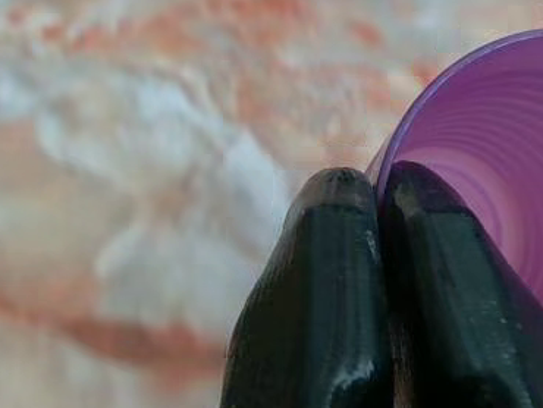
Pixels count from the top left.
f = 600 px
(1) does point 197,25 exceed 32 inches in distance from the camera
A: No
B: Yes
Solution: A
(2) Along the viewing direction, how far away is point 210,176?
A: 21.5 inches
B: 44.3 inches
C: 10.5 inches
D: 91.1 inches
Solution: C
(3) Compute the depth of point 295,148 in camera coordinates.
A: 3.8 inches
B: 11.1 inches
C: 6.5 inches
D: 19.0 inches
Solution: B
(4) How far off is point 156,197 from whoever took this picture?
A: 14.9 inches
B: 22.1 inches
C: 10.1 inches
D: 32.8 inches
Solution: C
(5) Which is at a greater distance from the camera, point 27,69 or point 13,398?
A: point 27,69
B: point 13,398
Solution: A
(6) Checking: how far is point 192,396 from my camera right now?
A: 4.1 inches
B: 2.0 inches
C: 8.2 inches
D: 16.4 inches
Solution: C
